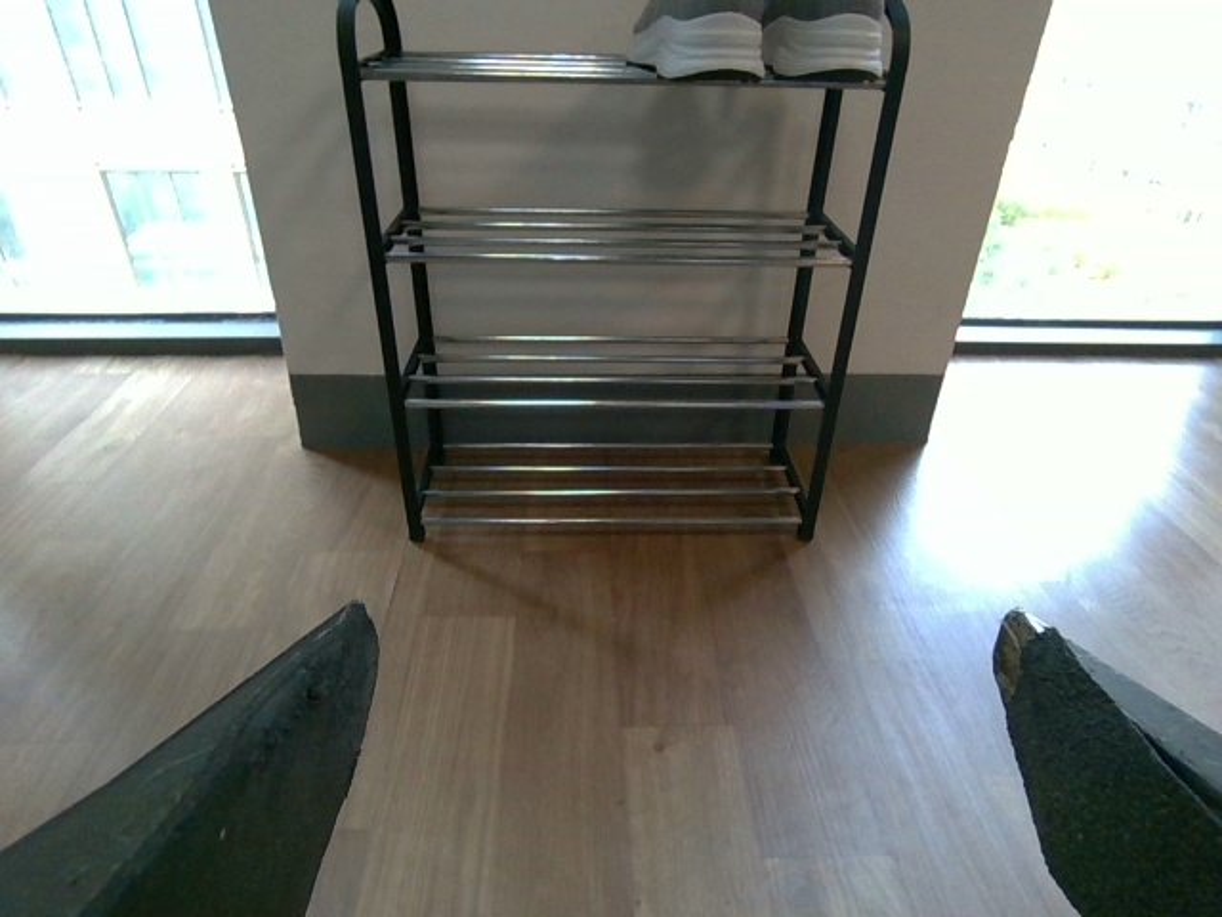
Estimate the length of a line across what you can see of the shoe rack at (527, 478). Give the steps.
True size: about 52.2 cm
Opposite edges: (371, 270), (865, 270)
Apparent size = 865 - 371 = 494 px
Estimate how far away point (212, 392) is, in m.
1.301
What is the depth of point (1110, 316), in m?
1.481
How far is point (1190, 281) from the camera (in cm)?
148.5
